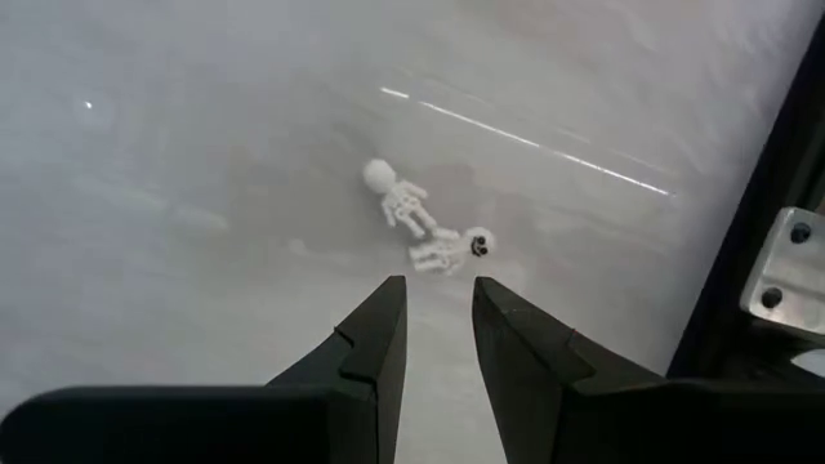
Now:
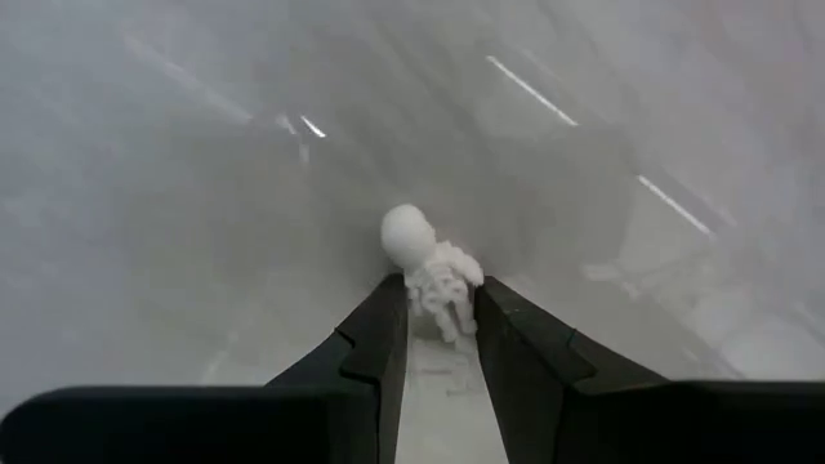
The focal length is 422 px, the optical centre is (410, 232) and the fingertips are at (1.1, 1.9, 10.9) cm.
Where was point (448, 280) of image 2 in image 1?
[407, 197]
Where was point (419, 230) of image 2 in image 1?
[388, 172]
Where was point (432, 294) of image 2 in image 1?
[400, 209]
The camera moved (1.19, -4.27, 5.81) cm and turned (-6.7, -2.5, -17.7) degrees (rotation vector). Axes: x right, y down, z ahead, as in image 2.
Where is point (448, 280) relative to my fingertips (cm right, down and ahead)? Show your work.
Match in image 1: (407, 197)
Lens distortion: small
Without the rotation = (407, 197) rotated by (6.7, 2.5, 17.7) degrees = (444, 151)
Parallax in y = 151 - 280 = -129 px
Pixels from centre = 151 - 232 = -81 px
Depth = (focal length · move down - pixels from centre · move ahead) / parallax = (422 · (-4.27) - (-81) · 5.81) / (-129) = (-1801.94 - (-470.61)) / (-129) = -1331.33 / (-129) = 10.3 cm
Right of the camera = (x - centre x) · depth / focal length = (448 - 410) · 10.3 / 422 = 0.9 cm
Down from the camera = (y - centre y) · depth / focal length = (280 - 232) · 10.3 / 422 = 1.2 cm
Offset = (right, down, depth) - fingertips = (0.9, 1.2, 10.3) - (1.1, 1.9, 10.9) = (-0.2, -0.7, -0.6) cm
Would the fingertips close on that exact spot? yes
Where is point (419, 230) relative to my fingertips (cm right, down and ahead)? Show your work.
Match in image 1: (388, 172)
Lens distortion: small
Without the rotation = (388, 172) rotated by (6.7, 2.5, 17.7) degrees = (433, 120)
Parallax in y = 120 - 230 = -110 px
Pixels from centre = 120 - 232 = -112 px
Depth = (focal length · move down - pixels from centre · move ahead) / parallax = (422 · (-4.27) - (-112) · 5.81) / (-110) = (-1801.94 - (-650.72)) / (-110) = -1151.22 / (-110) = 10.5 cm
Right of the camera = (x - centre x) · depth / focal length = (419 - 410) · 10.5 / 422 = 0.2 cm
Down from the camera = (y - centre y) · depth / focal length = (230 - 232) · 10.5 / 422 = 0.0 cm
Offset = (right, down, depth) - fingertips = (0.2, 0.0, 10.5) - (1.1, 1.9, 10.9) = (-0.9, -1.9, -0.4) cm
Would the fingertips close on that exact spot? no
